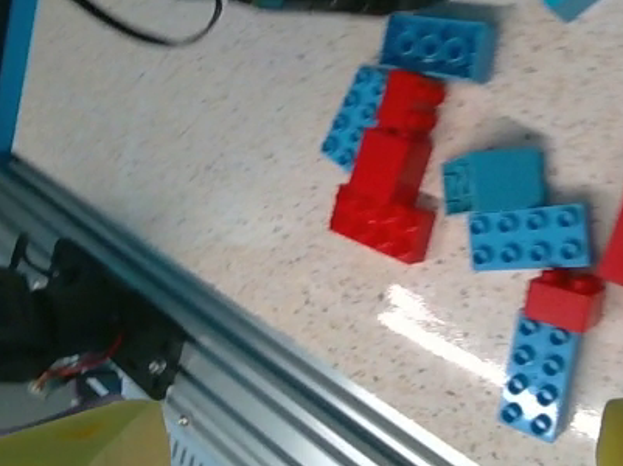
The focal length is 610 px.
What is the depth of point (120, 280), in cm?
55.2
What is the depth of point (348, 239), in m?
0.407
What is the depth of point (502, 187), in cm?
31.6
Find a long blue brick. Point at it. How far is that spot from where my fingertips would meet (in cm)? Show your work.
Where the fingertips would meet: pixel (381, 427), depth: about 9.3 cm
Long blue brick: pixel (544, 350), depth: about 31.3 cm
Ahead = object depth - fingertip depth = 31.3 - 9.3 = 22.0 cm
Right of the fingertips: about 8.7 cm
Down from the fingertips: about 4.2 cm
Straight-line distance = sqrt(ahead^2 + right^2 + down^2) = sqrt(22.0^2 + 8.7^2 + 4.2^2) = 24.0 cm
